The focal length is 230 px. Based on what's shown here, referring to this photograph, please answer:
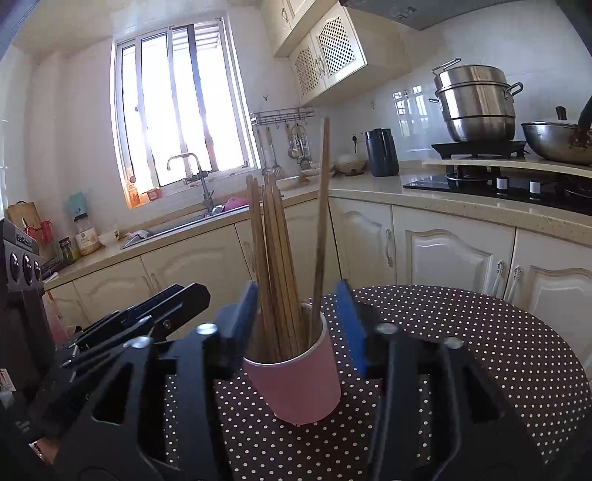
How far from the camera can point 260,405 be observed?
0.641 feet

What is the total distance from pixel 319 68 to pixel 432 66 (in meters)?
0.65

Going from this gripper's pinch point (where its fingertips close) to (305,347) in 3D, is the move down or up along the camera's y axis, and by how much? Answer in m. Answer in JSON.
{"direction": "down", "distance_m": 0.068}

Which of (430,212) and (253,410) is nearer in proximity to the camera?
(253,410)

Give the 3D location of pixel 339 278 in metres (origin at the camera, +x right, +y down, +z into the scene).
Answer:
(0.216, 0.255, 1.143)

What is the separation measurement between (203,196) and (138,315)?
4.320 feet

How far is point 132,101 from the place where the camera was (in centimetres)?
109.8

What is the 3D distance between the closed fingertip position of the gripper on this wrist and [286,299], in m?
0.07

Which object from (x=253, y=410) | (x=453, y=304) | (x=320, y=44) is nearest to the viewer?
(x=253, y=410)

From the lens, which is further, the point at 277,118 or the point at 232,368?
the point at 277,118

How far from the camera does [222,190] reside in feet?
4.48

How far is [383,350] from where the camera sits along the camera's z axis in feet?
0.22

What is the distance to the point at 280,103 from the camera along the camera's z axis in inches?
55.49

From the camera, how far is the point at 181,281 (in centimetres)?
84.1

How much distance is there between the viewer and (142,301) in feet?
2.56

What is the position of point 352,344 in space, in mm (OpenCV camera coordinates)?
(22, 45, 79)

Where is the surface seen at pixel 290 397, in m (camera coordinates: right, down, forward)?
(-0.005, 0.134, 0.145)

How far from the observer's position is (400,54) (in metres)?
0.83

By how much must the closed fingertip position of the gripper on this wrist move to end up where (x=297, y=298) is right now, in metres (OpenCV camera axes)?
(-0.001, 0.026, 0.068)

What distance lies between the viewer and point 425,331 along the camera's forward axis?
240 mm

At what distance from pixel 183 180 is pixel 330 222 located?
0.97 metres

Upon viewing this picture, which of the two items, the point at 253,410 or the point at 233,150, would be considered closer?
the point at 253,410

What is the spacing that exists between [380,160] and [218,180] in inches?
37.82

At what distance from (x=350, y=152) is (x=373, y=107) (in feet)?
1.41

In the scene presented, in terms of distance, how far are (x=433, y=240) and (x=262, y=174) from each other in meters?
1.16

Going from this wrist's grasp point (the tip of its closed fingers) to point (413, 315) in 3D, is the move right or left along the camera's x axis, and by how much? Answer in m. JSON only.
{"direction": "right", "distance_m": 0.163}

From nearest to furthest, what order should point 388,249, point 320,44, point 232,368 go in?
point 232,368
point 388,249
point 320,44
